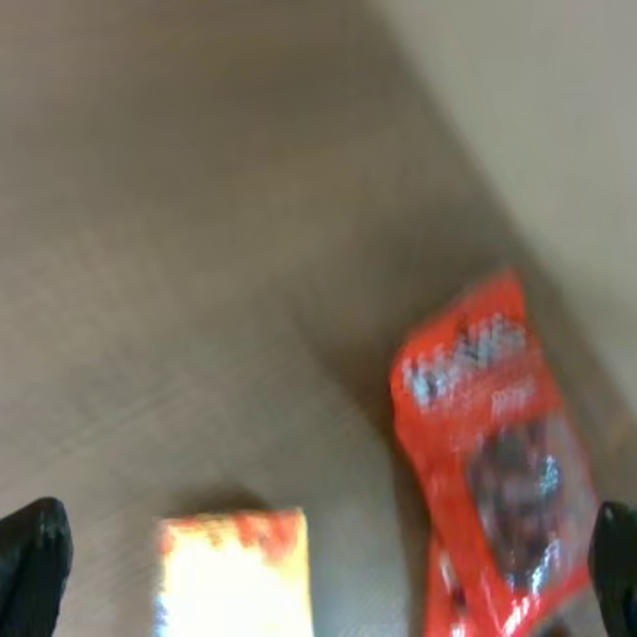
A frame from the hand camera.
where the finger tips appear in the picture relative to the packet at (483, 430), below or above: below
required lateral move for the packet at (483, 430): right
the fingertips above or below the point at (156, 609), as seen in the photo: above
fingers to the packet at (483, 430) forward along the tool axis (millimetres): 160
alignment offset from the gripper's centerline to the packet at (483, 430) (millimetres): 74 to the right, then 95 down
